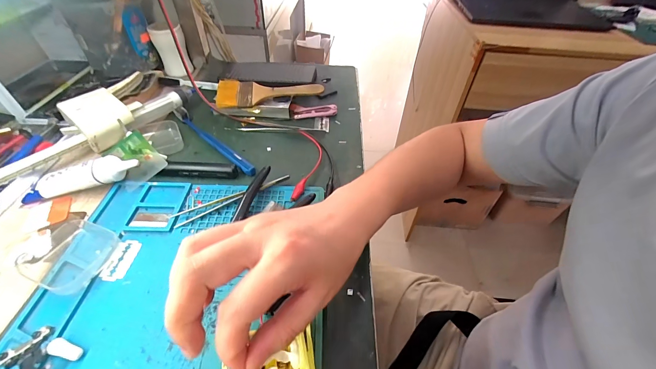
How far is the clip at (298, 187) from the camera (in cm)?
33.9
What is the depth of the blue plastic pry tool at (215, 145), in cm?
40.1
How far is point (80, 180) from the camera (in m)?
0.32
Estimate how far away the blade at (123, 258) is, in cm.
27.7
